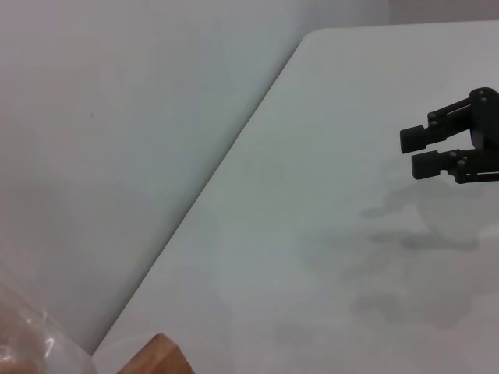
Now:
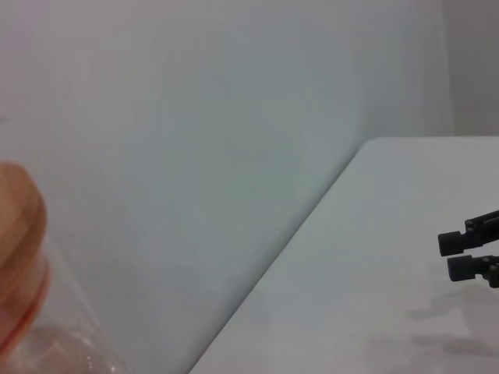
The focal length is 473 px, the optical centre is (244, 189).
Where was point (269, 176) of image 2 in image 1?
[206, 77]
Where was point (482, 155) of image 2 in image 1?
[427, 43]
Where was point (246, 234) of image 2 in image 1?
[186, 144]
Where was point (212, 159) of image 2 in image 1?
[139, 58]
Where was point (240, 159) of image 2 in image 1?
[172, 57]
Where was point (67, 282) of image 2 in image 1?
out of view
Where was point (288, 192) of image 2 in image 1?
[228, 94]
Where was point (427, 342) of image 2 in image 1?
[383, 241]
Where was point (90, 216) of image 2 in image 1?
out of view
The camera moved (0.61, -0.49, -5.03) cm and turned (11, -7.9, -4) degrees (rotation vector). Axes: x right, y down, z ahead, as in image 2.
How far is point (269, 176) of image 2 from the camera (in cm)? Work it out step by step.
Same point in image 1: (206, 77)
Lens distortion: small
With the camera's turn undone = (206, 77) rotated by (-11, 7.9, 4) degrees = (276, 170)
Shift in x = 276 − 269 = 7 px, too small to triangulate
Depth ≈ 57.2 cm
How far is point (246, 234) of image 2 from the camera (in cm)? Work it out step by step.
Same point in image 1: (186, 144)
Lens distortion: small
With the camera's turn undone = (186, 144) rotated by (-11, 7.9, 4) degrees = (252, 234)
Shift in x = 252 − 246 = 6 px, too small to triangulate
Depth ≈ 54.6 cm
